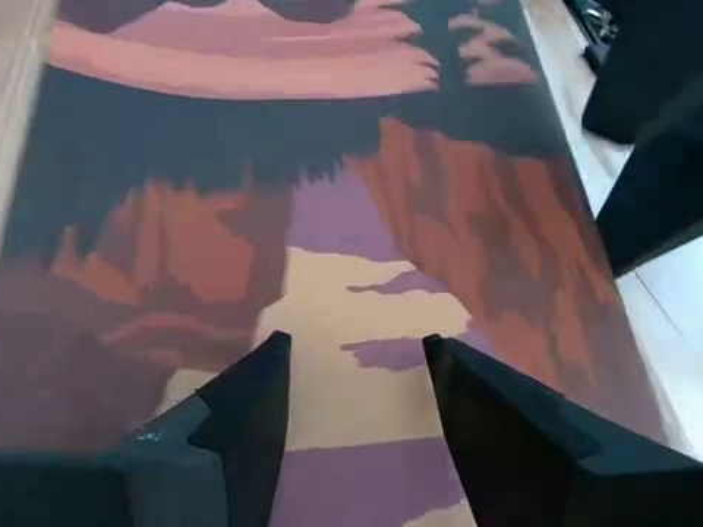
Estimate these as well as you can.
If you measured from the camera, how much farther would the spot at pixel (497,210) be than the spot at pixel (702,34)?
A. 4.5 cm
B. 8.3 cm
A.
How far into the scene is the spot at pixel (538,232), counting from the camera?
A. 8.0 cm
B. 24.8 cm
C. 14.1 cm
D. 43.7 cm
C.
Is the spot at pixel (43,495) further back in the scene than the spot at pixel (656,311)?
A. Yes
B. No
B.
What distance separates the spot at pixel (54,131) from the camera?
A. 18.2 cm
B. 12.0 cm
B.
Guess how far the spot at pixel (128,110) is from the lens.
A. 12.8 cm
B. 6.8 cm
A.
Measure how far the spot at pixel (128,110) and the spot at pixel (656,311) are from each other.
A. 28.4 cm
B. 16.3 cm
B.
